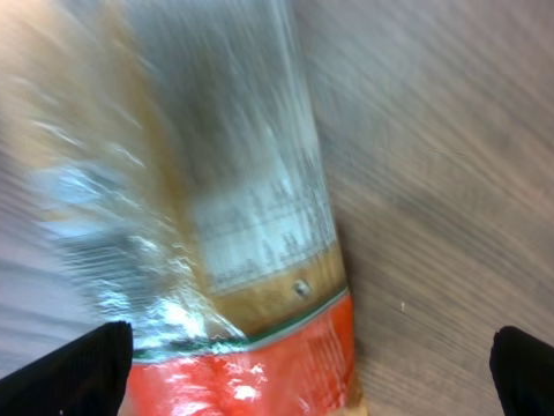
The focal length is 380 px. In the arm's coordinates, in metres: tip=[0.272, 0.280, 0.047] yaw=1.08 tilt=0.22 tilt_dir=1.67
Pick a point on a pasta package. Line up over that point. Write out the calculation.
Pasta package: pixel (149, 99)
Spot straight below the gripper: (291, 259)
Error right in the picture: about -0.045 m
Error up in the picture: about 0.059 m
Picture right, in the arm's axes = (cos(yaw), sin(yaw)) = (cos(1.08), sin(1.08)) = (0.471, 0.882)
Picture up, in the arm's axes = (-sin(yaw), cos(yaw)) = (-0.882, 0.471)
Move = error right * picture right + error up * picture up = -0.045 * (0.471, 0.882) + 0.059 * (-0.882, 0.471) = (-0.073, -0.012) m
New position = tip + move = (0.272, 0.280) + (-0.073, -0.012) = (0.199, 0.268) m
Distance to move = sqrt((-0.073)^2 + (-0.012)^2) = 0.074 m
Lined up already (within 0.02 m)? 0.074 >= 0.02, so no
